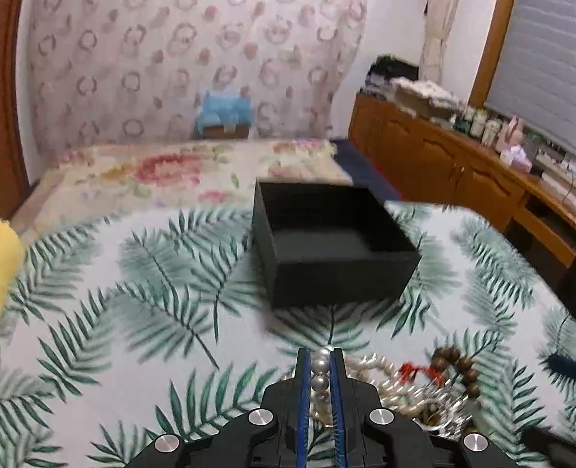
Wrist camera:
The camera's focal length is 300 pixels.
- which farther the surface at [357, 242] or the surface at [155, 171]: The surface at [155, 171]
- dist the surface at [357, 242] to the surface at [135, 84]: 1973 mm
- camera range to the surface at [508, 338]: 244 mm
- measured depth of the surface at [473, 130]: 1553 mm
